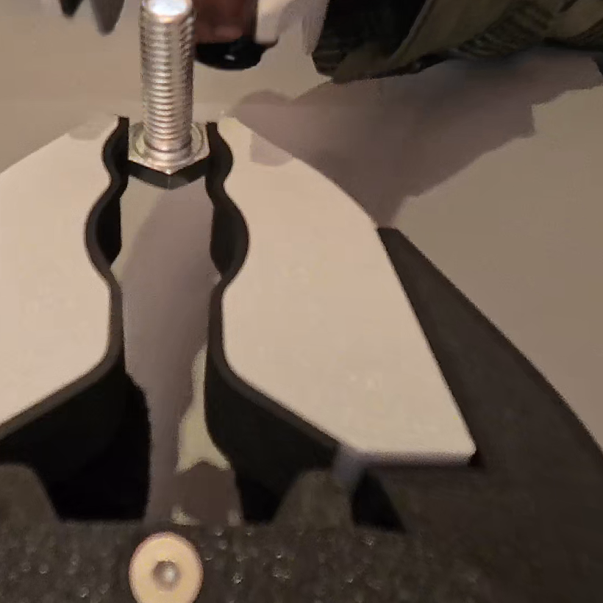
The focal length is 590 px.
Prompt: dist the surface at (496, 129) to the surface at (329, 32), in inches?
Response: 4.2 in

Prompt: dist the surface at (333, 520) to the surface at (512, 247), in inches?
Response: 9.0 in

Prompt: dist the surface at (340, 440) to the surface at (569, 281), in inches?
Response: 8.7 in

